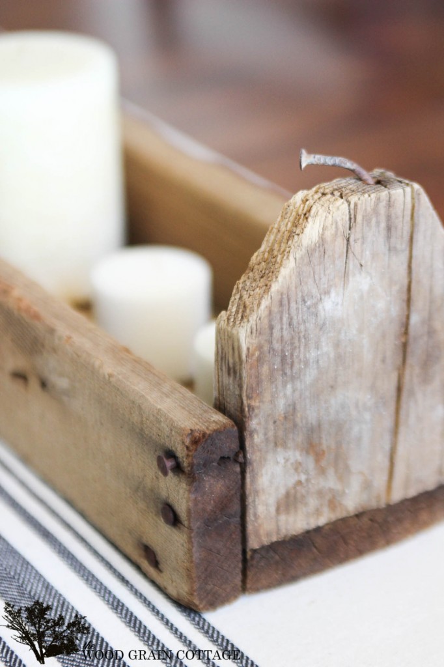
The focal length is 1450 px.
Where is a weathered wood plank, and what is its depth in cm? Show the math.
Position in the image: (325, 356)
Opposite edges: (299, 532), (352, 180)
Size in pixels = √((352 − 299)² + (532 − 180)²) = 356 px
Actual size ≈ 14.9 cm
Depth = focal length × actual size / size in pixels = 1450 × 14.9 / 356 = 60.7 cm
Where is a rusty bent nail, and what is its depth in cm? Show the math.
Position in the image: (334, 163)
Opposite edges: (300, 155), (373, 178)
Size in pixels = √((373 − 300)² + (178 − 155)²) = 77 px
Actual size ≈ 3.1 cm
Depth = focal length × actual size / size in pixels = 1450 × 3.1 / 77 = 58.4 cm
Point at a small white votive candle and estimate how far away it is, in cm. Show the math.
Position in the image: (154, 303)
Opposite edges: (122, 248), (191, 375)
Size in pixels = √((191 − 122)² + (375 − 248)²) = 145 px
Actual size ≈ 7.6 cm
Depth = focal length × actual size / size in pixels = 1450 × 7.6 / 145 = 76.0 cm
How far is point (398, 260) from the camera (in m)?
0.610
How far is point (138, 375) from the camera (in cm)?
61.2
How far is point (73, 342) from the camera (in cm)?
63.6
